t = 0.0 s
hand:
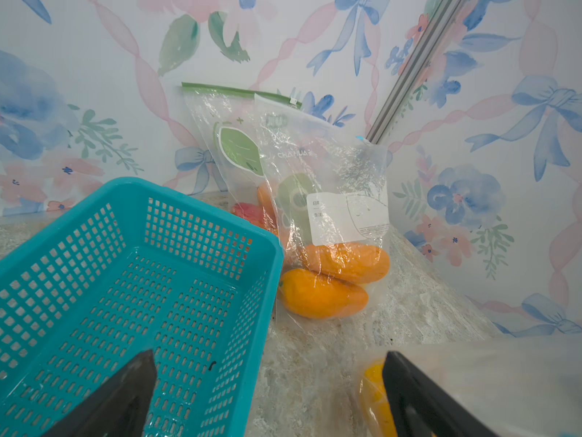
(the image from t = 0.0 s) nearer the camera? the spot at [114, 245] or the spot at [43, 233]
The spot at [43, 233]
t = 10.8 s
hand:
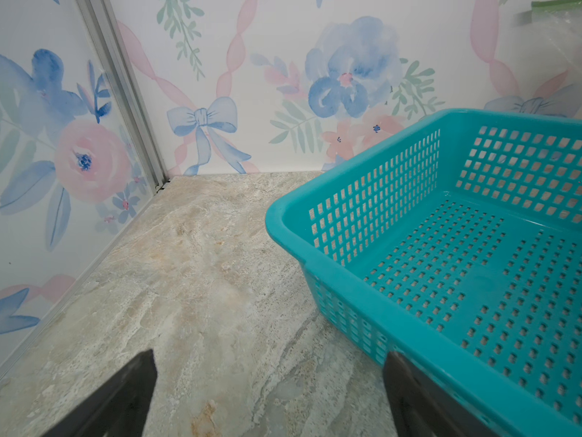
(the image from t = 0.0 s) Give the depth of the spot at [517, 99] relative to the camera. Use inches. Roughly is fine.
Roughly 21 in
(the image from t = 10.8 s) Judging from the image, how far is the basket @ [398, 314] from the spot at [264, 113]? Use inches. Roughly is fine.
Roughly 16 in
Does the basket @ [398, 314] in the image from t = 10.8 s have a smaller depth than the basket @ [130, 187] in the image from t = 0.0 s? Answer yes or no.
Yes
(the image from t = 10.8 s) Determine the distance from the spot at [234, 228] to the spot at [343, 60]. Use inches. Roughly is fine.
Roughly 12 in
